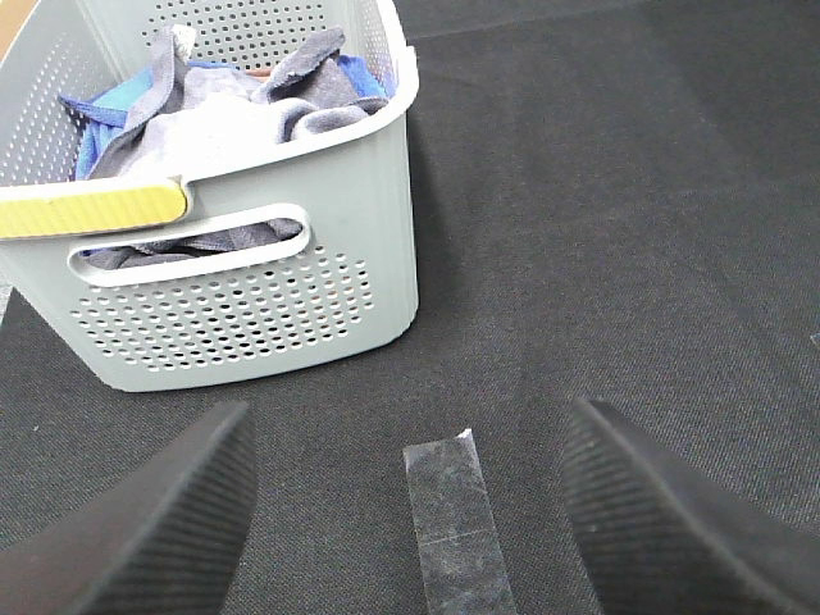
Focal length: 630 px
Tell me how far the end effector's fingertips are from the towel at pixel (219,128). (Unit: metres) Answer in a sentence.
Measured from the fingertips, the towel at pixel (219,128) is 0.358 metres away.
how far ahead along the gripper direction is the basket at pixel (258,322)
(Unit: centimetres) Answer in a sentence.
In the pointing direction, the distance still to close between the jaws and the basket at pixel (258,322) is 24.4 centimetres.
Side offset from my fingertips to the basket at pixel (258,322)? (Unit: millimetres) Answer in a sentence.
Measured left/right from the fingertips, the basket at pixel (258,322) sits 86 millimetres to the left.
